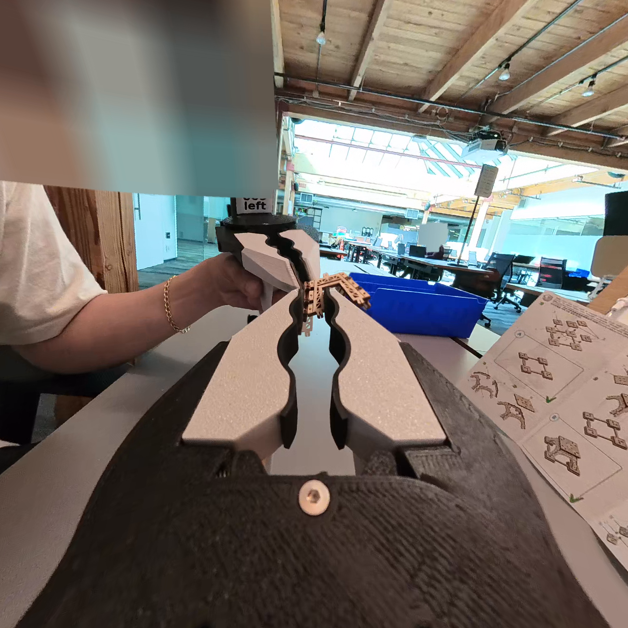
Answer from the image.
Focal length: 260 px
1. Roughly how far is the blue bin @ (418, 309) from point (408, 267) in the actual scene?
Estimated: 160.6 inches.
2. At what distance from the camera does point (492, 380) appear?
Maybe 13.1 inches.
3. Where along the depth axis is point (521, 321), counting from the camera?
Looks like 12.9 inches.
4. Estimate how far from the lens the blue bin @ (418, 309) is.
Approximately 23.0 inches.
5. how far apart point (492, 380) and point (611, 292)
About 6.8 inches, straight-line.
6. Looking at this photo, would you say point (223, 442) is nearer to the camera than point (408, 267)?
yes
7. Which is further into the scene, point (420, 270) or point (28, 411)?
Point (420, 270), it's more distant.
